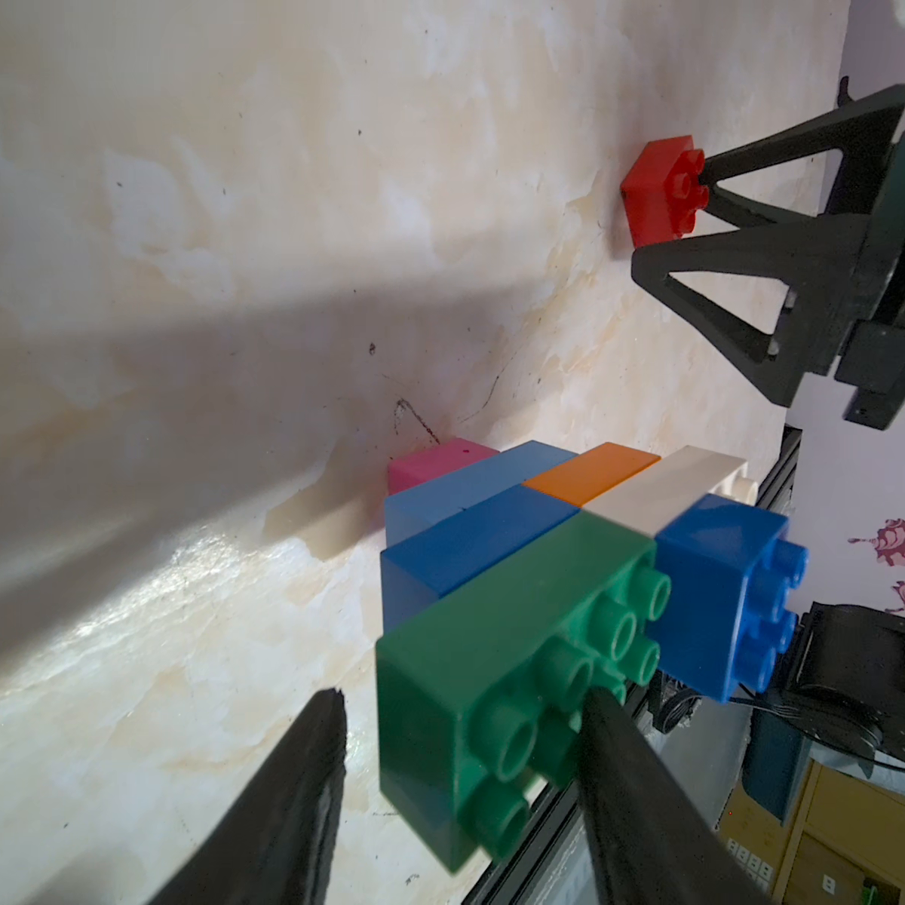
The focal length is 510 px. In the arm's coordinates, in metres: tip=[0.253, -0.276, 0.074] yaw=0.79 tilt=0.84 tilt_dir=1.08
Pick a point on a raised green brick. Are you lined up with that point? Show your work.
Raised green brick: at (510, 675)
Spot straight below the gripper: (455, 721)
Error right in the picture: about -0.005 m (as if seen from straight overhead; perspective puts the point's pixel right of the landing spot)
Error up in the picture: about 0.021 m
Picture right, in the arm's axes = (cos(yaw), sin(yaw)) = (cos(0.79), sin(0.79)) = (0.704, 0.710)
Picture up, in the arm's axes = (-sin(yaw), cos(yaw)) = (-0.710, 0.704)
Move = error right * picture right + error up * picture up = -0.005 * (0.704, 0.710) + 0.021 * (-0.710, 0.704) = (-0.018, 0.011) m
Goal = tip + move = (0.253, -0.276) + (-0.018, 0.011) = (0.235, -0.265) m
Length of the move = sqrt((-0.018)^2 + 0.011^2) = 0.021 m
Lined up (within 0.02 m)? 0.021 >= 0.02, so no
